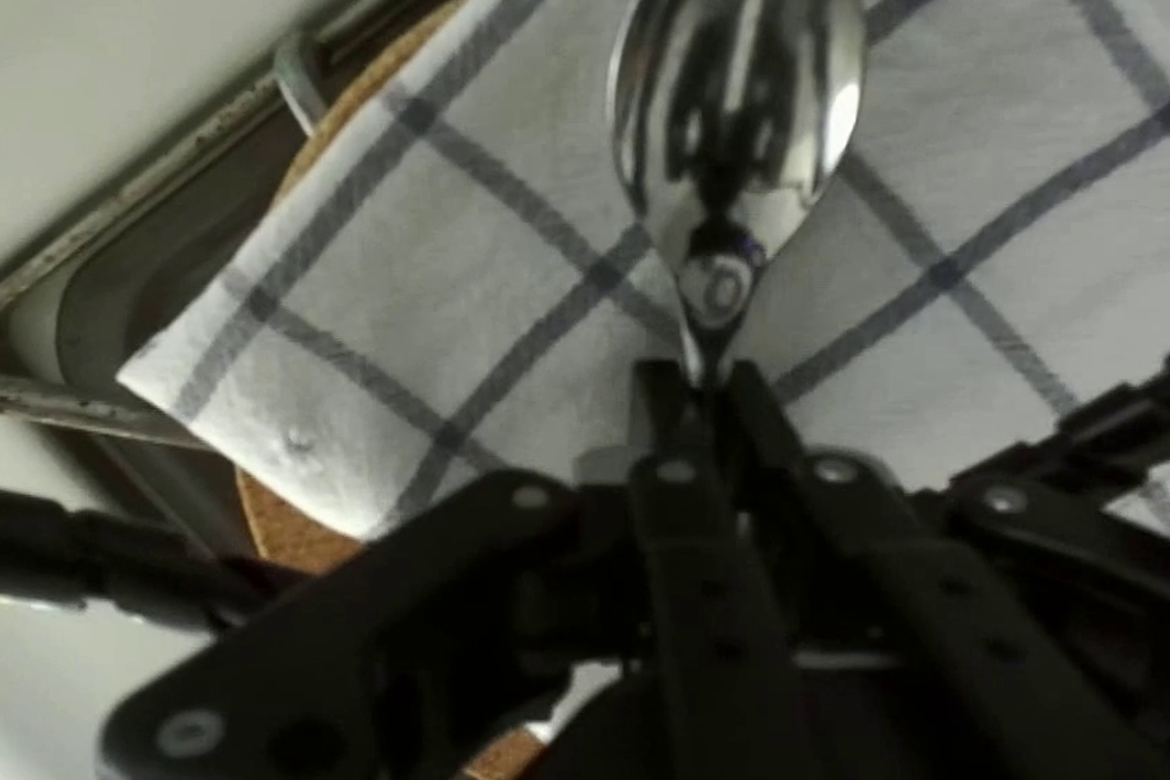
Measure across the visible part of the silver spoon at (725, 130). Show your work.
Physical size ≈ 3.4 cm
Endpoints: (608, 71), (827, 181)
Size in the image = √((827 - 608)² + (181 - 71)²) = 245 px
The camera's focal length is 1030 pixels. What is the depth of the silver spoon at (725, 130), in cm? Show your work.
Depth = focal length · physical size / size in the image = 1030 · 3.4 / 245 = 14.3 cm
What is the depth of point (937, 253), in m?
0.16
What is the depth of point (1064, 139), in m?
0.15
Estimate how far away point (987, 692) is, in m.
0.08
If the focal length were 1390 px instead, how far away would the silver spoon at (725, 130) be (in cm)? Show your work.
Depth = focal length · physical size / size in the image = 1390 · 3.4 / 245 = 19.3 cm
